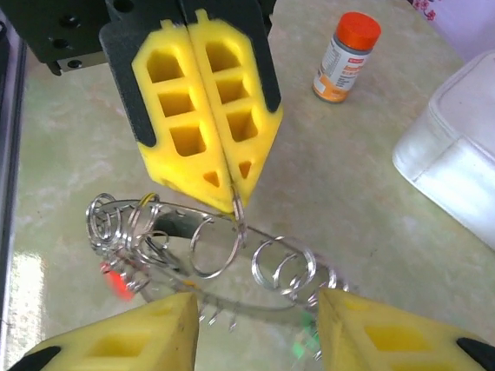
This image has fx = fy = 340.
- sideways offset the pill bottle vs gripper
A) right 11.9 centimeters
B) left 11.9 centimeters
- A
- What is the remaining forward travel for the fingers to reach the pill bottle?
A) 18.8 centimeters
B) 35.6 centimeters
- B
